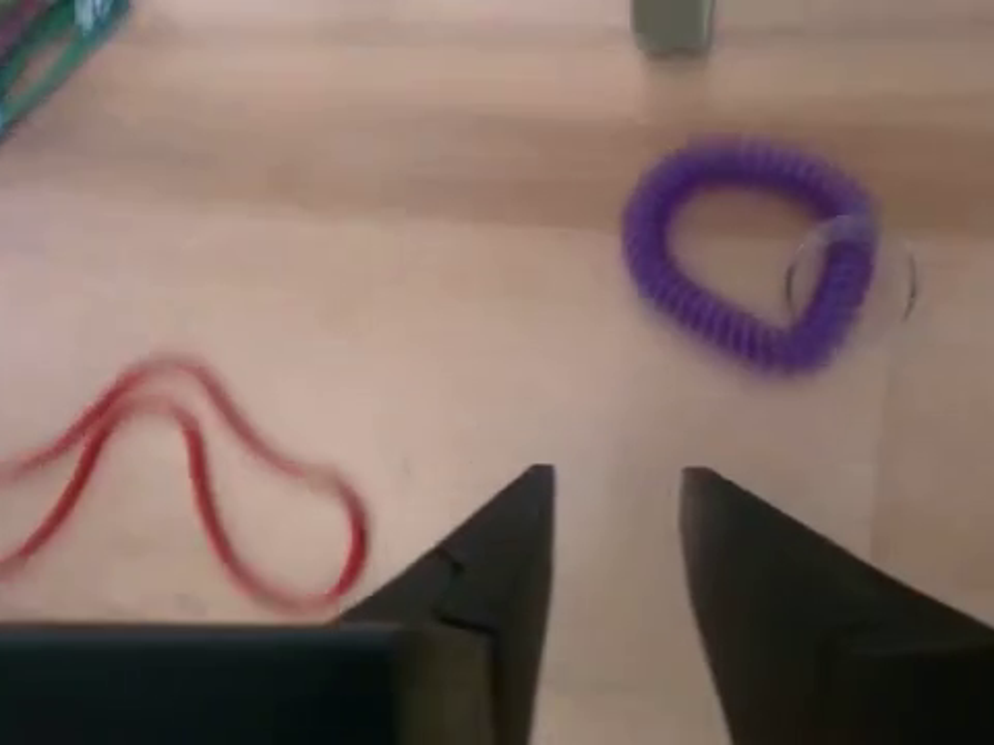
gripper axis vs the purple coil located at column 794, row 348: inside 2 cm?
No
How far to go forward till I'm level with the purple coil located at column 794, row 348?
36 mm
